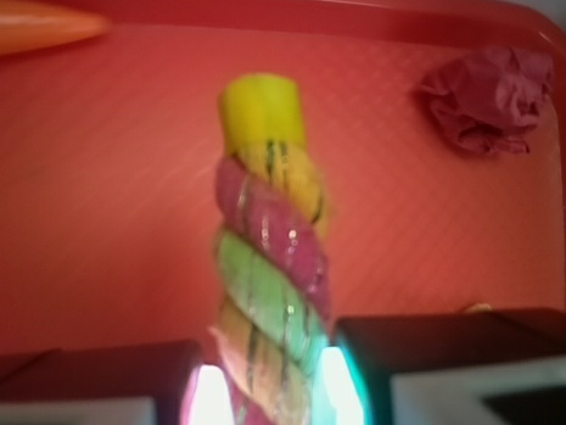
### Is the dark red cloth ball at <488, 98> nearer to the camera than the point at <468, 157>, or the other way round?
the dark red cloth ball at <488, 98>

### Looking at this photo, what's the depth of the point at <498, 189>? Use metres.
approximately 0.190 m

### How far away from the viewer does the point at <192, 333> sit? Use metres.
approximately 0.152 m

### distance camera the point at <542, 82>
Use metres.
approximately 0.146 m

### How far from the camera would you say the point at <483, 5> is? Use metres.
approximately 0.170 m

### What distance separates the point at <23, 250> from the camera? Use metres.
approximately 0.135 m

